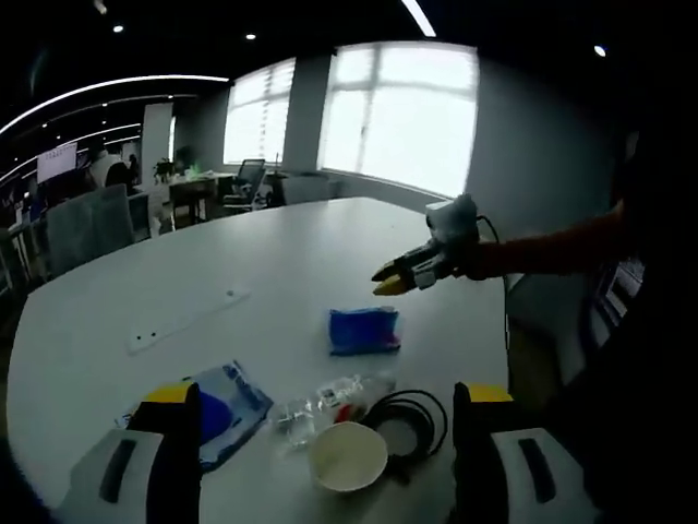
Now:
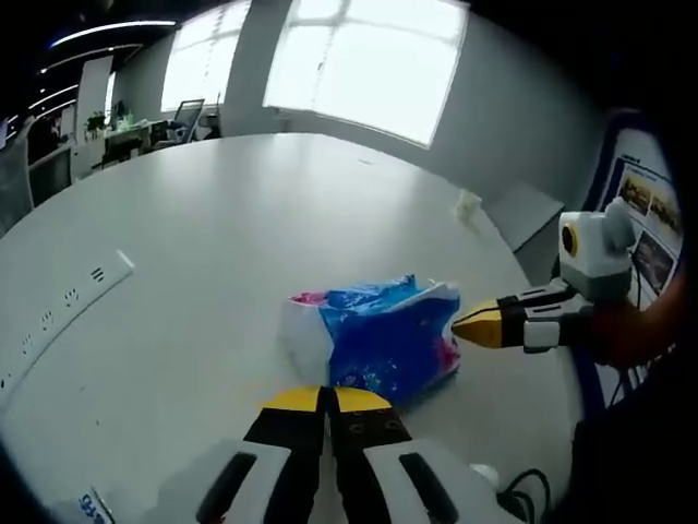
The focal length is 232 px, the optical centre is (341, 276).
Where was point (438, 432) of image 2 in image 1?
[389, 362]
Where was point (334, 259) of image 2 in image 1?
[358, 294]
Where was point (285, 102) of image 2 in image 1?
[335, 165]
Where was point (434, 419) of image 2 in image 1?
[388, 357]
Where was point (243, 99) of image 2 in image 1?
[299, 160]
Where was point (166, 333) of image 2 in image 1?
[281, 317]
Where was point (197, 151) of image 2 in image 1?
[274, 219]
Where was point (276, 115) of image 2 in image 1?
[328, 178]
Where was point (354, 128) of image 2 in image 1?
[396, 189]
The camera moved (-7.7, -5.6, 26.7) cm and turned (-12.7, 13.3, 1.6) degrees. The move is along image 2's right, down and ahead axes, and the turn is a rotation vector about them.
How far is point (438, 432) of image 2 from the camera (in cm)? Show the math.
Match in image 1: (389, 362)
Lens distortion: too large to triangulate
Depth ≈ 13.0 cm
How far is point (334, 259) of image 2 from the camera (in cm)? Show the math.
Match in image 1: (358, 294)
Lens distortion: small
Corrected for the turn = (358, 294) rotated by (12.7, -13.3, -1.6) degrees = (303, 242)
Disparity in x = 303 - 334 = -31 px
Pixels from centre = 303 - 341 = -38 px
Depth = (focal length · move right - pixels from centre · move ahead) / disparity = (232 · (-7.7) - (-38) · 26.7) / (-31) = (-1786.4 - (-1014.6)) / (-31) = -771.8 / (-31) = 24.9 cm
